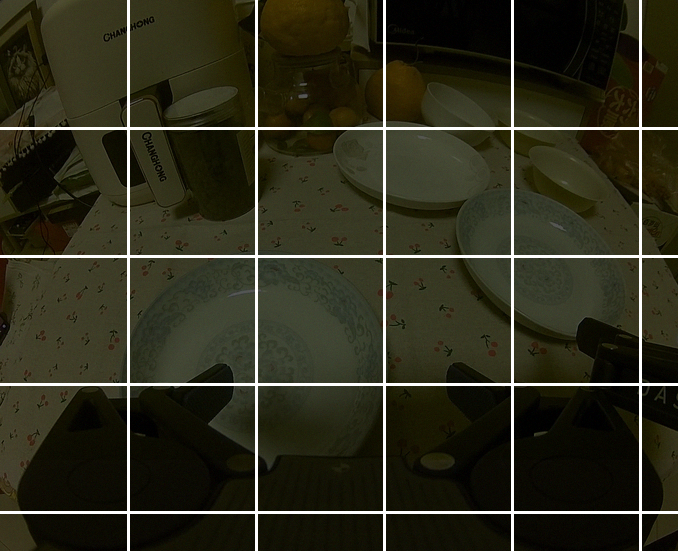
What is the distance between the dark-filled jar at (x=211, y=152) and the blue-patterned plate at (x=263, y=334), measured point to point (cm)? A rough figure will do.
17 cm
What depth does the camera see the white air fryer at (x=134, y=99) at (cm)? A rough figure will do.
22 cm
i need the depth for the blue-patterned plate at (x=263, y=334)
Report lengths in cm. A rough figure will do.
23 cm
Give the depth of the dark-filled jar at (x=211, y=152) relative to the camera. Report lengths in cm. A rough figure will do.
26 cm
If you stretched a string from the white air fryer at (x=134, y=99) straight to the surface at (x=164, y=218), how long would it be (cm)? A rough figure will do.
14 cm
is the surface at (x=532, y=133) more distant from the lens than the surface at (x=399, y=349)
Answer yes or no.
yes
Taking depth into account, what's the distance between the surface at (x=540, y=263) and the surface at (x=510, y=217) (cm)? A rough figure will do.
6 cm
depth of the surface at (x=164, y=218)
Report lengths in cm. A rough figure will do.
33 cm
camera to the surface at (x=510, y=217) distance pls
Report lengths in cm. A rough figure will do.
31 cm
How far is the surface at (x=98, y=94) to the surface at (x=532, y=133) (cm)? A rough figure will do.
59 cm
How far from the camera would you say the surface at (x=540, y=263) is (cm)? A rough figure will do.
27 cm
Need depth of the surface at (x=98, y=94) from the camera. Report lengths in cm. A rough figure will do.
23 cm
